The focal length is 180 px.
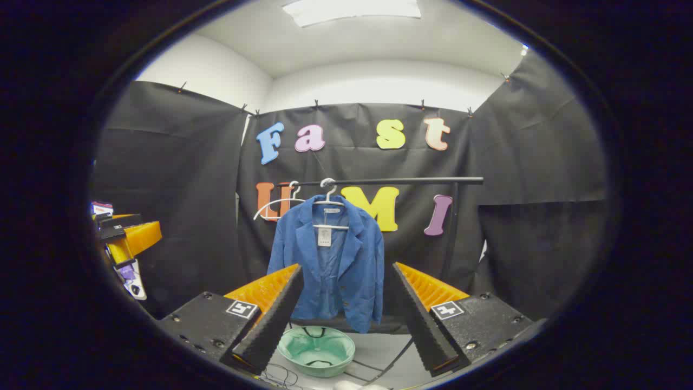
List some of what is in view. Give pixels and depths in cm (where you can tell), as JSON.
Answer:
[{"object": "black rail", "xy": [390, 180], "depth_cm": 47.0}, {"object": "pale green laundry hamper", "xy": [315, 350]}, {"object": "blue jacket", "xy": [331, 265], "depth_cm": 63.2}, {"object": "empty white hanger", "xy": [276, 205]}]

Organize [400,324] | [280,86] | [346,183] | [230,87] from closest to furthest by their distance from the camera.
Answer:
[346,183] → [400,324] → [230,87] → [280,86]

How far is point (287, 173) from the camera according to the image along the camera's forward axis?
115.9cm

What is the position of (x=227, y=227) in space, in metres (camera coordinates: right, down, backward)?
(-0.883, 0.232, -1.029)

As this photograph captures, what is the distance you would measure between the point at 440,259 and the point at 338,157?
41.69 inches

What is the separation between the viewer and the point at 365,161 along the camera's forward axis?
1097mm

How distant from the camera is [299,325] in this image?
3.367ft

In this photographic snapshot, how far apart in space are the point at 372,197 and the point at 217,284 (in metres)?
1.354

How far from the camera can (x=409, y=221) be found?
1.031 metres

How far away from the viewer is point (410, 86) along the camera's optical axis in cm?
136.4

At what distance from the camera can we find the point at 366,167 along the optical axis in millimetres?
1092

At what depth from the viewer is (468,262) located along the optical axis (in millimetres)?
903

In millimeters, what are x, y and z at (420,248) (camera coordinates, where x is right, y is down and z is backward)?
(476, 371, -1033)

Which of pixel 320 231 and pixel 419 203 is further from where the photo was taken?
pixel 419 203

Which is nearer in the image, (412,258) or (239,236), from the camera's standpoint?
(412,258)

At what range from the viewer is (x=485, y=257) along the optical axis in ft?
2.778

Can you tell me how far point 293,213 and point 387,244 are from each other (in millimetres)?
674

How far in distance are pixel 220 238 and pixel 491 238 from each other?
180.6 cm
